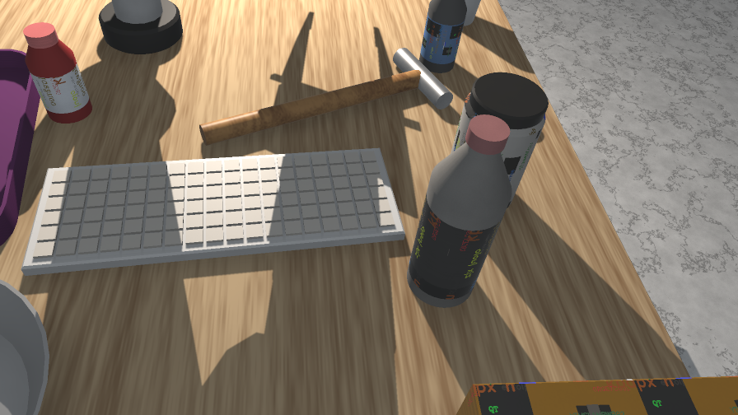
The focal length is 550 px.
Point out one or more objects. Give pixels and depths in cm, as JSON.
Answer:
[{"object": "bottle", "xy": [56, 75], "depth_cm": 59.8}, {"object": "hammer", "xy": [333, 101], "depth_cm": 68.5}, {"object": "keyboard", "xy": [209, 209], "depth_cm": 55.6}]

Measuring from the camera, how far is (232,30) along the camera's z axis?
80.8 cm

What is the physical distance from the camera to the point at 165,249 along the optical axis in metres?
0.523

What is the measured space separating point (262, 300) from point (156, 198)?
159 millimetres

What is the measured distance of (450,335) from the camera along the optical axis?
505mm

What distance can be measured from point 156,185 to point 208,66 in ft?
0.792

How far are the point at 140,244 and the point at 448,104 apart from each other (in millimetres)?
418

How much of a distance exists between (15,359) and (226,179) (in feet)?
0.809

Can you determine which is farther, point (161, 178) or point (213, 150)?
point (213, 150)

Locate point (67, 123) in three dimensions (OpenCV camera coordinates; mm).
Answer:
(-352, -99, 644)

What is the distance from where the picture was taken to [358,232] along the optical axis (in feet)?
1.830

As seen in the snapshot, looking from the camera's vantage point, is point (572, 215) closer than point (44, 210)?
No

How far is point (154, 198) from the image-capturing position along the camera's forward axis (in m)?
0.559

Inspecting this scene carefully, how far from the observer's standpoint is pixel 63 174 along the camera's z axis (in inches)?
22.40

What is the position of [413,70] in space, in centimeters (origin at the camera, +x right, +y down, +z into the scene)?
(6.0, -18.4, 74.0)

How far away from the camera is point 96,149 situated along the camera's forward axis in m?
0.621

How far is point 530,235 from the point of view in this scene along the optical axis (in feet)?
1.951

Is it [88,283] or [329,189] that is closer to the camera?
[88,283]
